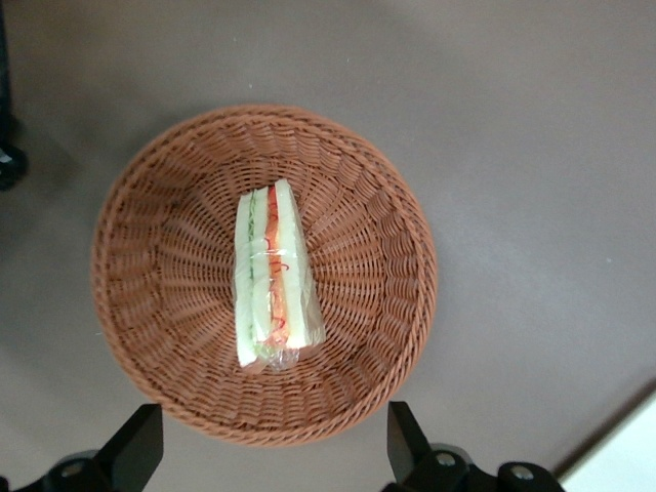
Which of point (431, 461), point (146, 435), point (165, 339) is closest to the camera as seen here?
point (431, 461)

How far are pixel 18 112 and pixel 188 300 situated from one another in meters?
0.240

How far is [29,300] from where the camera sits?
403 millimetres

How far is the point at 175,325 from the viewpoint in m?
0.386

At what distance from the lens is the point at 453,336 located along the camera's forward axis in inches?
15.46

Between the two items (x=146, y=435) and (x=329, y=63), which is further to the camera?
(x=329, y=63)

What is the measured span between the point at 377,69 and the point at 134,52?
22.4 centimetres

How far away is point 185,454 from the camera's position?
42.1cm

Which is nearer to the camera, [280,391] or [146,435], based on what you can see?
[146,435]

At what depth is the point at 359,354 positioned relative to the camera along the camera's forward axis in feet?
1.246

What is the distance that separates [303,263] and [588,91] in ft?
0.990

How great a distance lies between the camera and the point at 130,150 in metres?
0.377

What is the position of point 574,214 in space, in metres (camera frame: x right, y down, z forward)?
(0.230, -0.034, 0.372)

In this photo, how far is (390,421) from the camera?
13.9 centimetres

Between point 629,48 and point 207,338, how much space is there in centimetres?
46.7

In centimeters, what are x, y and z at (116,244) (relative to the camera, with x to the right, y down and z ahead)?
(-18.5, -0.6, 34.1)

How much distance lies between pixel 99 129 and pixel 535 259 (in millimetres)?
434

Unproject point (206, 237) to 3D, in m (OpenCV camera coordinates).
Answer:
(-0.115, -0.013, 0.368)

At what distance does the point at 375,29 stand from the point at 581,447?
457 millimetres

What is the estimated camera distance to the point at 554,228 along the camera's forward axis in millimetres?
375

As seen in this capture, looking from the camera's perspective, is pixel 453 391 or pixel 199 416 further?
pixel 453 391

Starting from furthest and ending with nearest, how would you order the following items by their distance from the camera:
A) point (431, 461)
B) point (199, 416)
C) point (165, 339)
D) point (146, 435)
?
point (165, 339) → point (199, 416) → point (146, 435) → point (431, 461)

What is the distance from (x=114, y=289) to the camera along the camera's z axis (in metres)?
0.348
